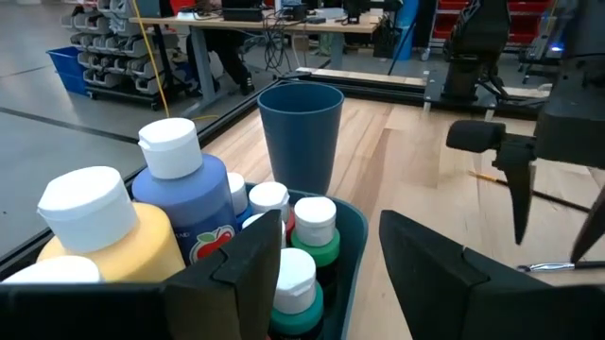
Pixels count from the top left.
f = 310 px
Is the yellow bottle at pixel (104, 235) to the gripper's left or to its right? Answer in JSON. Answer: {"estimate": "left"}
